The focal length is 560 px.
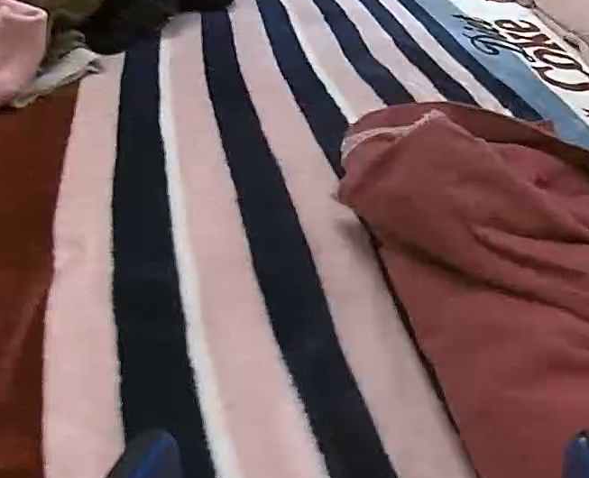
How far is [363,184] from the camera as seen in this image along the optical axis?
277 millimetres

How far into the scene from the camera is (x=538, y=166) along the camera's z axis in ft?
0.998

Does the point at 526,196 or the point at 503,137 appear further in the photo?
the point at 503,137

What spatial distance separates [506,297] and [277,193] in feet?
0.504

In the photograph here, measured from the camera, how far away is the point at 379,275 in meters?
0.286

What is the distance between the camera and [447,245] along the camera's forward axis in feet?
0.797

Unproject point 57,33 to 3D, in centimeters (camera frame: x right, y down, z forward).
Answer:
(-21.9, -18.7, 44.6)

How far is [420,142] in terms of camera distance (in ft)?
0.834

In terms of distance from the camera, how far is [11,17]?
1.097 ft

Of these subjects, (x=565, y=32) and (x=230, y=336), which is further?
(x=565, y=32)

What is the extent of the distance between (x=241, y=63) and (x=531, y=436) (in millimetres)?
402

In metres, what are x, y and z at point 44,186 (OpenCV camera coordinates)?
(-0.150, -0.033, 0.306)

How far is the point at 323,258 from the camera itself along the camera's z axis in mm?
289

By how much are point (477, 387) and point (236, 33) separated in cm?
44.8

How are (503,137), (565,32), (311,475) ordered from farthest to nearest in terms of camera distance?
1. (565,32)
2. (503,137)
3. (311,475)

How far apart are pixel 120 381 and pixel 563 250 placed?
0.201 metres

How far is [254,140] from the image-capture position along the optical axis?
376mm

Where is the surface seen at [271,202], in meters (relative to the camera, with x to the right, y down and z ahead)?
(-0.014, -0.021, 0.322)

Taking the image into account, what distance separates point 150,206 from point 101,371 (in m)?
0.113

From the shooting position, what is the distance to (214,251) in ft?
0.929

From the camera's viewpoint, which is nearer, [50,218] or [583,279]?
[583,279]

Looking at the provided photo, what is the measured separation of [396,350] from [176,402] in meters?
0.103

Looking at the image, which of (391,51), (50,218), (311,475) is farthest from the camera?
(391,51)
